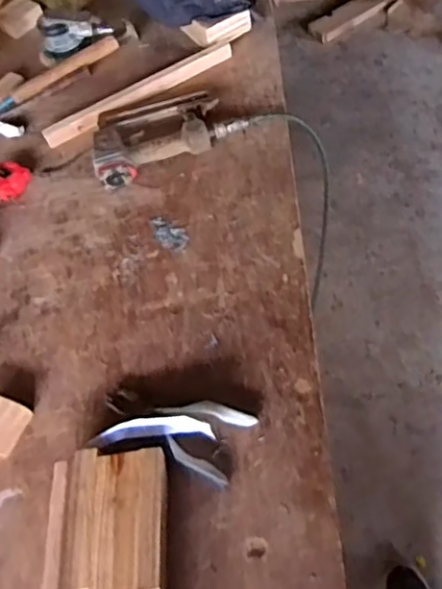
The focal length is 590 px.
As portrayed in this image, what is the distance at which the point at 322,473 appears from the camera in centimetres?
73.2

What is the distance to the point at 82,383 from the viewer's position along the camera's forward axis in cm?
84.8

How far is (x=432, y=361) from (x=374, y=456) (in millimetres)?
287

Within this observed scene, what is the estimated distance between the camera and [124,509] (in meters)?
0.709

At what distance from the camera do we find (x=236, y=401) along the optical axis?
2.599 ft

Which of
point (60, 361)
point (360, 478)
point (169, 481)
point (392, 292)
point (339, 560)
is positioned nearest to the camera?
point (339, 560)

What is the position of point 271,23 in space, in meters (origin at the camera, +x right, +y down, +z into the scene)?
(0.101, -0.547, 1.125)

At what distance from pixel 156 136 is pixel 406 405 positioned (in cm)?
94.3

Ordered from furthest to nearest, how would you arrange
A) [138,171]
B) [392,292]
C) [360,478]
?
[392,292], [360,478], [138,171]

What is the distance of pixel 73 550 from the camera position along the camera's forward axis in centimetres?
70.0

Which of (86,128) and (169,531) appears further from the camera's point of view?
(86,128)

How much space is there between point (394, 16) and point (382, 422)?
1486mm

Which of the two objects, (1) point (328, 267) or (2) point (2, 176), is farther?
(1) point (328, 267)

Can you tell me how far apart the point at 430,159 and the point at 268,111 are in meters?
0.977

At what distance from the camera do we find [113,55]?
1.127m

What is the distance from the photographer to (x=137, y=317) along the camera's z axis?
34.58 inches

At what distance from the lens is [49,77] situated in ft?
3.702

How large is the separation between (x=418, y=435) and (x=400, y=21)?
4.873ft

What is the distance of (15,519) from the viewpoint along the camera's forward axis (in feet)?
2.576

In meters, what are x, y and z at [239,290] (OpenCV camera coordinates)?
(0.030, -0.008, 0.868)

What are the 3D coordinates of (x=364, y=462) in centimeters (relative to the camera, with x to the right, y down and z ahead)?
(35.6, 40.8, 146.0)

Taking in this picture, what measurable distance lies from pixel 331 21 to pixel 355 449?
1548 mm

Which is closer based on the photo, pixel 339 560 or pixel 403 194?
pixel 339 560
